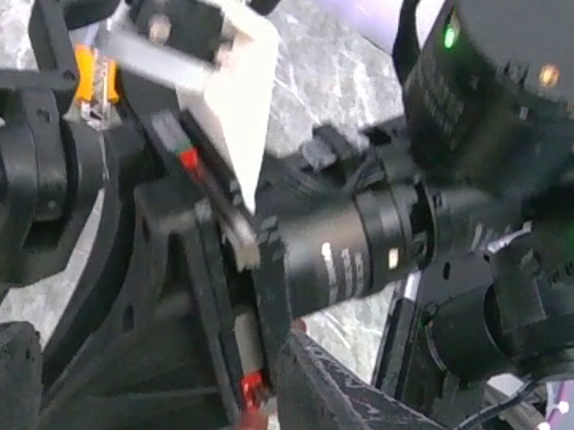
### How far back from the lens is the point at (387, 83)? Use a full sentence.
The scene depth at the point at (387, 83) is 63.9 cm.

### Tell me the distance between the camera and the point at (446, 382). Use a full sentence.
Relative to the camera, the point at (446, 382) sits at a depth of 50.5 cm.

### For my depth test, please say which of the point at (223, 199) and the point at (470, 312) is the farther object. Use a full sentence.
Of the point at (223, 199) and the point at (470, 312), the more distant from the viewpoint is the point at (470, 312).

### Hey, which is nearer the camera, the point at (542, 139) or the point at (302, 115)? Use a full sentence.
Comparing the point at (542, 139) with the point at (302, 115), the nearer to the camera is the point at (542, 139).

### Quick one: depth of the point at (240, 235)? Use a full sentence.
In camera coordinates, the point at (240, 235) has a depth of 18.9 cm.

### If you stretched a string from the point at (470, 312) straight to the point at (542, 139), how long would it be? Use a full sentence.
Going straight from the point at (470, 312) to the point at (542, 139) covers 31.3 cm.

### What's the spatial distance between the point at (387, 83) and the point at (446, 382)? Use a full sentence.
The real-world distance between the point at (387, 83) and the point at (446, 382) is approximately 27.2 cm.

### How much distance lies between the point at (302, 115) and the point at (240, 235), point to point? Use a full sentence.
A straight line from the point at (302, 115) to the point at (240, 235) would be 38.6 cm long.

